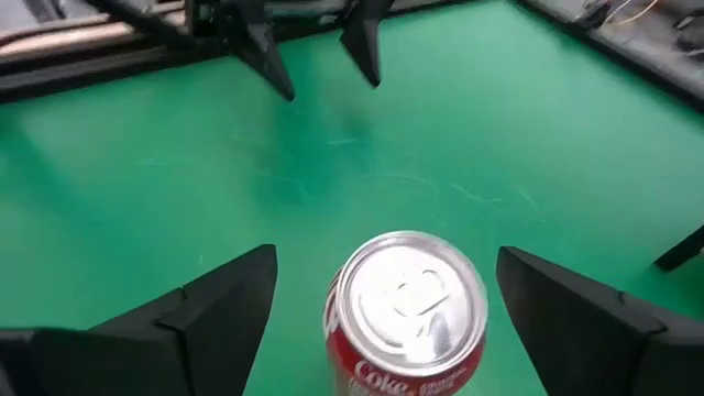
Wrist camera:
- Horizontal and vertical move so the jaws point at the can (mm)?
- Right 5 millimetres, down 18 millimetres.
